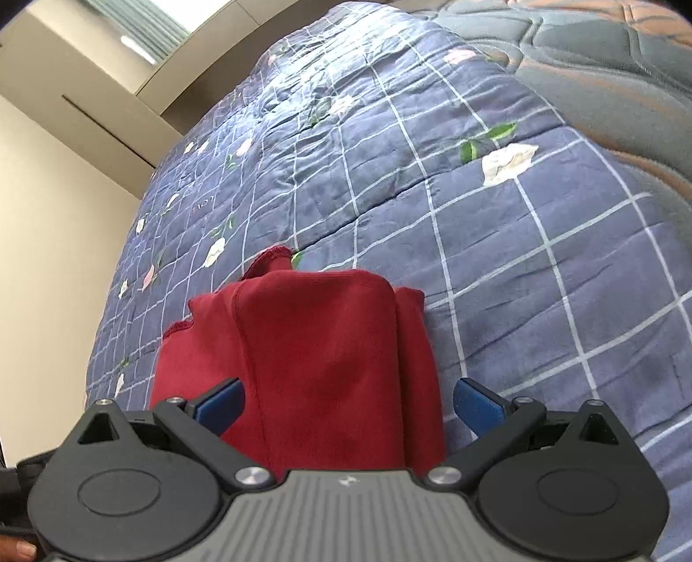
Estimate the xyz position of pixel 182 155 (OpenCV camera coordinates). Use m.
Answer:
(-0.514, -0.403, 0.883)

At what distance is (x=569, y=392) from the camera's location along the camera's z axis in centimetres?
12.7

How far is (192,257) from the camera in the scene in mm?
450

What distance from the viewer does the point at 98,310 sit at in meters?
1.266

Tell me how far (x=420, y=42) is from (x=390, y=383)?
0.463 metres

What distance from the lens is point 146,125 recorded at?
136.7cm

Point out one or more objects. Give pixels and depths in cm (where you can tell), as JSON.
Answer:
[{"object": "quilt", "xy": [500, 242], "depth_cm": 18.6}, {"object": "beige wall", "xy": [46, 207]}]

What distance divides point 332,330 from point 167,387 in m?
0.166

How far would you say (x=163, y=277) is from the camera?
0.487 meters

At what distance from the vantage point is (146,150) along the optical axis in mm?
1490

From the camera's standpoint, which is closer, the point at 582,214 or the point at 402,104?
the point at 582,214

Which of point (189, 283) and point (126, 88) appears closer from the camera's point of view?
point (189, 283)

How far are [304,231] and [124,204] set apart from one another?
75.11 inches

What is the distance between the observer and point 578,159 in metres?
0.172

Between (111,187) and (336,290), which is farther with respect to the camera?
(111,187)

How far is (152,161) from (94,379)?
149.0 cm

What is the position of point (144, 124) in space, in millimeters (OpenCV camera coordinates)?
(-1075, -855, 1359)

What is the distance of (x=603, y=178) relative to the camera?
0.505 ft
